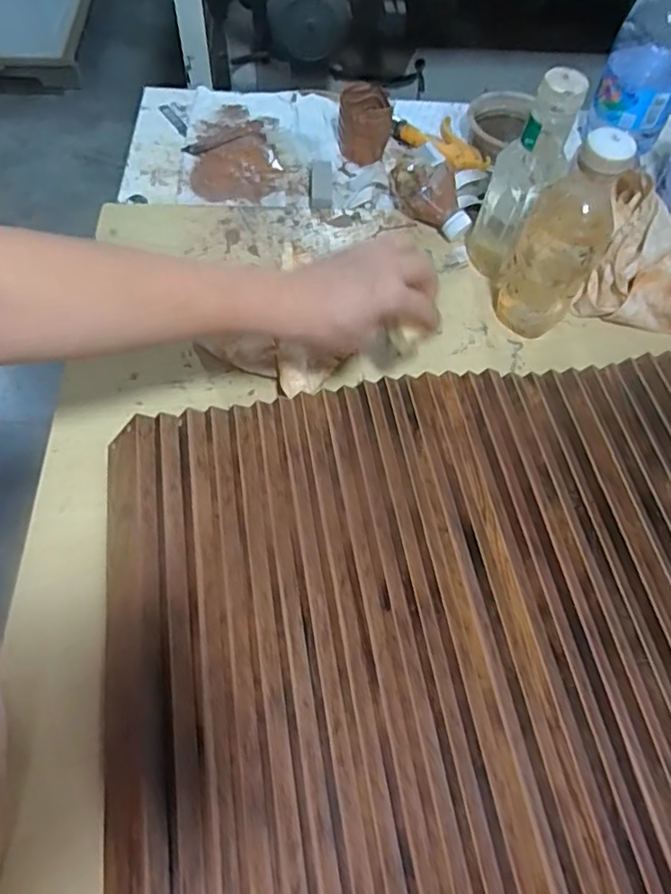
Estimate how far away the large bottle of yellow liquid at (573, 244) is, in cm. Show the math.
Endpoints: (627, 132), (509, 330)
Actual size ~ 21.8 cm
Apparent size = sqrt((627 - 509)**2 + (330 - 132)**2) = 230 px
Focal length ~ 580 px
Depth = focal length * actual size / apparent size = 580 * 21.8 / 230 = 55.0 cm
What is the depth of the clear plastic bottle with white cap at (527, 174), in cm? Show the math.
Endpoints: (583, 73), (473, 265)
Actual size ~ 22.3 cm
Apparent size = sqrt((583 - 473)**2 + (265 - 73)**2) = 221 px
Depth = focal length * actual size / apparent size = 580 * 22.3 / 221 = 58.5 cm
